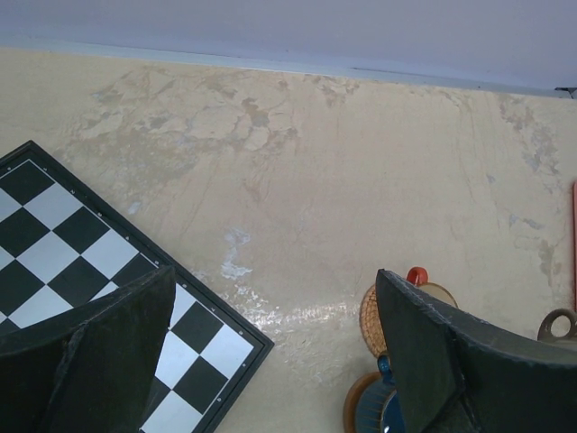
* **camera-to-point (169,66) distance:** 452mm
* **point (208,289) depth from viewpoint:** 344mm
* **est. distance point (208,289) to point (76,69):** 309mm
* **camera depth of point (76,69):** 412mm
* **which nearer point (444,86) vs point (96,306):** Point (96,306)
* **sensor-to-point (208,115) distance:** 442mm
